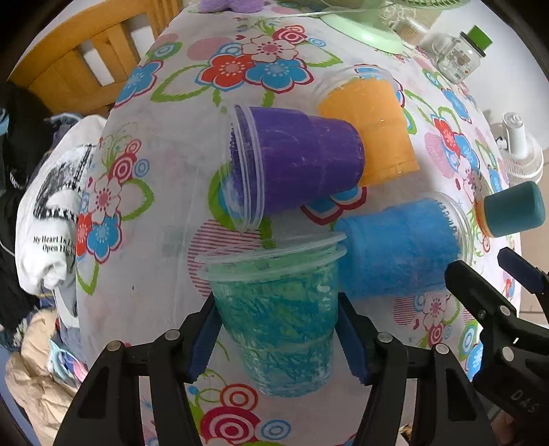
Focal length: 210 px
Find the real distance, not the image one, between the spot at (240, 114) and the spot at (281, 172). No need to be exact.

roughly 0.04 metres

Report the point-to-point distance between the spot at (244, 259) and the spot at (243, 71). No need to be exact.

roughly 0.21 metres

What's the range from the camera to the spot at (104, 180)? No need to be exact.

roughly 0.14 metres

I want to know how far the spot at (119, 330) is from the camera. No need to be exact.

roughly 0.12 metres

